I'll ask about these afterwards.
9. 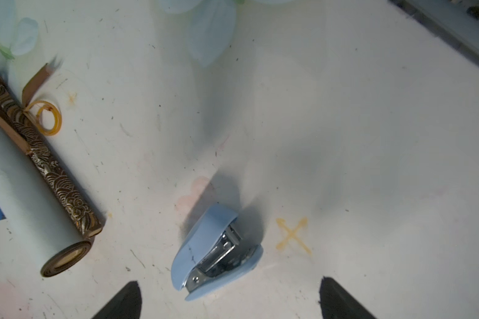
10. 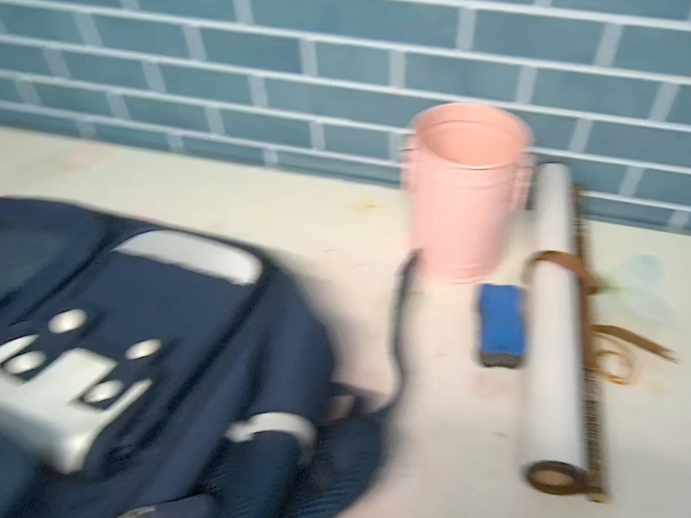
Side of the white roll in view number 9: left.
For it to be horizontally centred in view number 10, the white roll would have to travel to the left.
